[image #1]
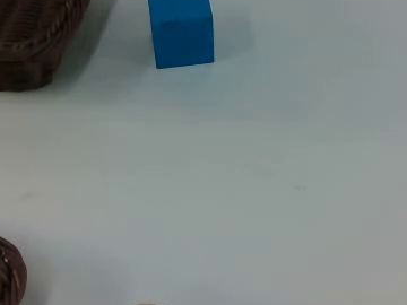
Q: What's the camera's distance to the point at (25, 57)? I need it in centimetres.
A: 50.5 centimetres
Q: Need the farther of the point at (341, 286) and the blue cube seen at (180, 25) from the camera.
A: the blue cube seen at (180, 25)
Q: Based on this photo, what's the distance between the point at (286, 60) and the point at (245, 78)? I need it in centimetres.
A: 4.1 centimetres
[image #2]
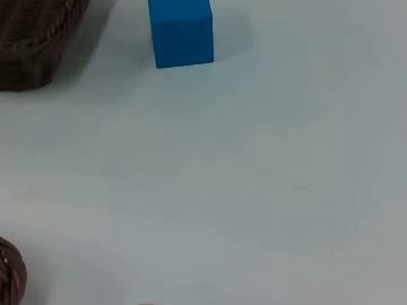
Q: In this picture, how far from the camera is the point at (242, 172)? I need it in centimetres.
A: 50.4 centimetres
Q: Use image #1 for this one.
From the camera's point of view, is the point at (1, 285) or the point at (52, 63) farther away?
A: the point at (52, 63)
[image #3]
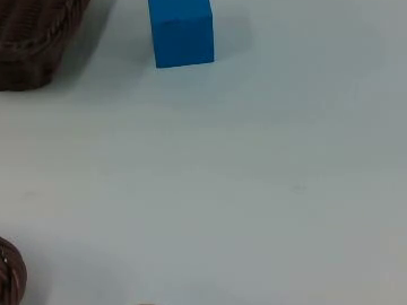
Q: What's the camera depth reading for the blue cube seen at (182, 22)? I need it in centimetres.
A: 55.0 centimetres
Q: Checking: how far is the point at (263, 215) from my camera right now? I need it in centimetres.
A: 47.7 centimetres
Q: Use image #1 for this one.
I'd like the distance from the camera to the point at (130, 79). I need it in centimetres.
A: 57.4 centimetres
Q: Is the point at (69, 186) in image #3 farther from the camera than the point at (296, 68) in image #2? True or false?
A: false
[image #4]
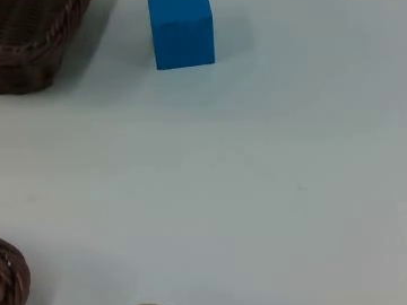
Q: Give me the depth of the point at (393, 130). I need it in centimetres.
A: 52.4 centimetres
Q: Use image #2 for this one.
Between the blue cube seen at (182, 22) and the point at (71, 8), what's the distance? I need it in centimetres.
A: 8.8 centimetres
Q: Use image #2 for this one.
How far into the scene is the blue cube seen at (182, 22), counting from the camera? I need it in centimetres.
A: 55.0 centimetres
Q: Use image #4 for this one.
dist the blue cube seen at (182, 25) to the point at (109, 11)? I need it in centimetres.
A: 11.6 centimetres
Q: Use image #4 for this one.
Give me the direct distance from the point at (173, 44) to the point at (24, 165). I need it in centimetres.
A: 15.5 centimetres
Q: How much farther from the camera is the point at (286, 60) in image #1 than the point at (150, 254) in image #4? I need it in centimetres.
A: 12.3 centimetres
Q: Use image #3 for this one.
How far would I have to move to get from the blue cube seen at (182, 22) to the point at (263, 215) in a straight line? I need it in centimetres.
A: 17.4 centimetres
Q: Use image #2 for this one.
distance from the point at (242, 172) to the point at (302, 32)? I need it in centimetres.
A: 16.8 centimetres
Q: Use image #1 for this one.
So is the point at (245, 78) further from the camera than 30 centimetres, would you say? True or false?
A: true
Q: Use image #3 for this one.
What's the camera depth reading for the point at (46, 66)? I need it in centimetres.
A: 54.1 centimetres
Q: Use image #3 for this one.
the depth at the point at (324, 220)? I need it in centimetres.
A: 47.2 centimetres
